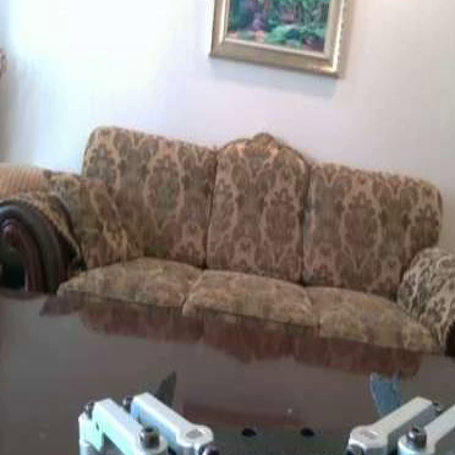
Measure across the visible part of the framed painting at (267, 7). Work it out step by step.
Actual size ≈ 78.4 cm
Edge pixels: (216, 3), (344, 14)
Size in pixels = √((344 − 216)² + (14 − 3)²) = 128 px
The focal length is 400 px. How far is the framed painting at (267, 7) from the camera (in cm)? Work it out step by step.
Depth = focal length × actual size ÷ size in pixels = 400 × 78.4 ÷ 128 = 245.0 cm
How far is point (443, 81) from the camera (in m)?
2.460
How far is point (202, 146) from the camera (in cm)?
232.8
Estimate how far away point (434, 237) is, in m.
2.218
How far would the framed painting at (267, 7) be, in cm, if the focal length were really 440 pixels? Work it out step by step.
Depth = focal length × actual size ÷ size in pixels = 440 × 78.4 ÷ 128 = 269.5 cm
